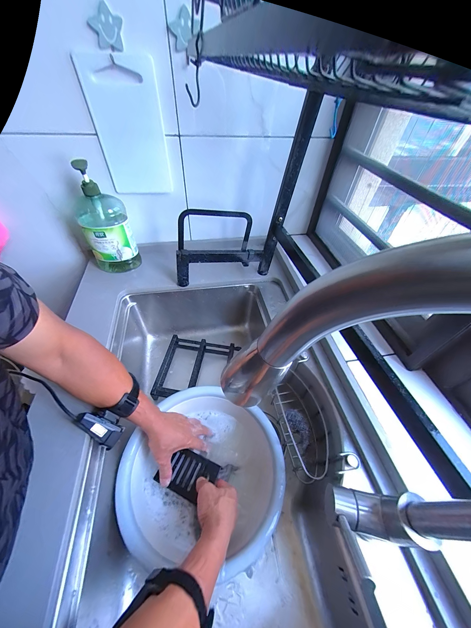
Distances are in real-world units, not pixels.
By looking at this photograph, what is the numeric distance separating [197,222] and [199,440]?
1.997 ft

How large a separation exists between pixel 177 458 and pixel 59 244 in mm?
694

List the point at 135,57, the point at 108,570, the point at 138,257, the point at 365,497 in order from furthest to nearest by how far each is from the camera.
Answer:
the point at 138,257 > the point at 135,57 > the point at 108,570 > the point at 365,497

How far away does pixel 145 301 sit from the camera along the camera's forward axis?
2.196ft

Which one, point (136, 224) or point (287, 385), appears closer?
point (287, 385)

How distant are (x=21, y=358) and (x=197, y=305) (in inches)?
18.06

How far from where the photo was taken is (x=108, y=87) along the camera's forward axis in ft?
1.56

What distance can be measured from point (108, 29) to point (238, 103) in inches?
12.74

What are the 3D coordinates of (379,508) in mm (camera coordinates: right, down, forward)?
(182, 245, 285)

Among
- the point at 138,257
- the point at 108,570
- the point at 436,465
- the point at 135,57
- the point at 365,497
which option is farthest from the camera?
the point at 138,257

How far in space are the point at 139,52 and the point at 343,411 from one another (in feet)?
2.64

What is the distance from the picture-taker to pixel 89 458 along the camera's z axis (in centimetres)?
38.2

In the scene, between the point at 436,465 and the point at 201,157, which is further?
the point at 201,157

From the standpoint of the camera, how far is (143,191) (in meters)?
0.62

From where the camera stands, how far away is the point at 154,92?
0.48 meters

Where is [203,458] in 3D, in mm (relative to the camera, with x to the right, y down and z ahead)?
(-72, 322, 505)

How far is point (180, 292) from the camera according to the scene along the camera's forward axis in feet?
2.17

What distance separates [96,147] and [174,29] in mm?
284

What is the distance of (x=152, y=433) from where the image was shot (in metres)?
0.44

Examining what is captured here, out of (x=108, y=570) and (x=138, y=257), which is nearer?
(x=108, y=570)

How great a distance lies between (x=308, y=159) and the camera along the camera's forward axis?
2.286 feet

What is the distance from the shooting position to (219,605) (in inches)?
15.87

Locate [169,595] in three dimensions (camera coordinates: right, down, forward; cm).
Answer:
(-7.3, 31.1, 25.0)
